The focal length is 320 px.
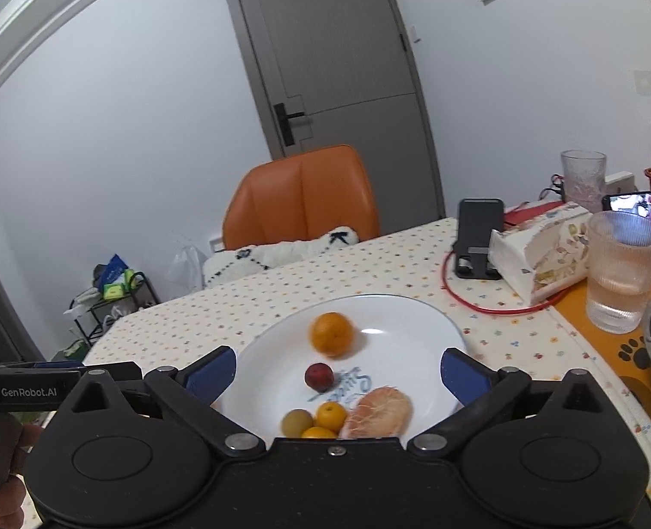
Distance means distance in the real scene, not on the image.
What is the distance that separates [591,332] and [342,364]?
0.826 feet

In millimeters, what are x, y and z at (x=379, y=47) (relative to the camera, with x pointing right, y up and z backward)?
(279, 1178, -1436)

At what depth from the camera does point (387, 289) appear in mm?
405

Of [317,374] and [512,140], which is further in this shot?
[512,140]

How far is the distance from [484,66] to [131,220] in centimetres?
198.5

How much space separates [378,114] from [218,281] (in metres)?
1.28

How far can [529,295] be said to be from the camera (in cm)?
28.2

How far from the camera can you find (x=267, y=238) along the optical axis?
0.92 meters

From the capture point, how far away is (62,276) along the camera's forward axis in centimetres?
176.7

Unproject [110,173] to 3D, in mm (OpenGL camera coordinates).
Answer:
(-1302, 554, -1568)

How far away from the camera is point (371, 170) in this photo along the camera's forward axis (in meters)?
1.71

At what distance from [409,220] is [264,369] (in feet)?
5.51

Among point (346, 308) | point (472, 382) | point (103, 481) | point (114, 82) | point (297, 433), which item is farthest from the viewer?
point (114, 82)

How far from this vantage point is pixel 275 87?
1.49m

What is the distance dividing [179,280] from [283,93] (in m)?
1.13

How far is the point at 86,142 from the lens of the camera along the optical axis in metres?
1.46

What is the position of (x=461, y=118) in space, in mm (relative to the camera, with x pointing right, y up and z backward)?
(606, 663, -1250)

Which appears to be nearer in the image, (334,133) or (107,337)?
(107,337)

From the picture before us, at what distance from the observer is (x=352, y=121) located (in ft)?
5.25

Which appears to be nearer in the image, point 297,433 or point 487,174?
point 297,433

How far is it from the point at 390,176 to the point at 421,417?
5.468 ft

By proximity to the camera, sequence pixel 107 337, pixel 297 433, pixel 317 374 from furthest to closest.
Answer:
pixel 107 337
pixel 317 374
pixel 297 433

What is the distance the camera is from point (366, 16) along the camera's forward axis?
1.35m
